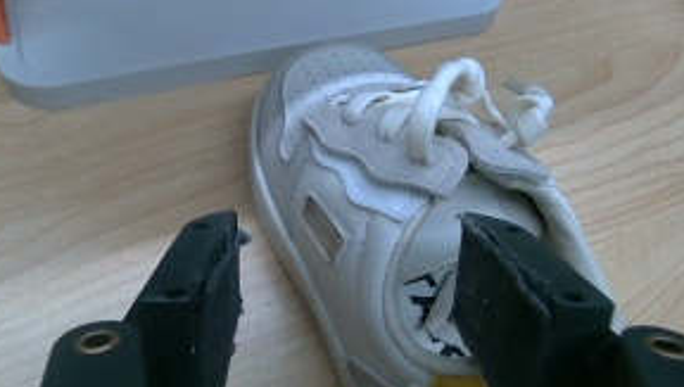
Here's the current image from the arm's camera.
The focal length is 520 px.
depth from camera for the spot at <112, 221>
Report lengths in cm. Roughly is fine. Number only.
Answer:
18
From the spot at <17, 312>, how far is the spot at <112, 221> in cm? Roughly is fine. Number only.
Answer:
4
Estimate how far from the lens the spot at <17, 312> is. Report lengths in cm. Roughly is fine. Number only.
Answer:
15
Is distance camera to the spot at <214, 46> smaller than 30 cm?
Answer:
Yes.
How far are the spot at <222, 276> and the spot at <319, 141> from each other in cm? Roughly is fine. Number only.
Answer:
8
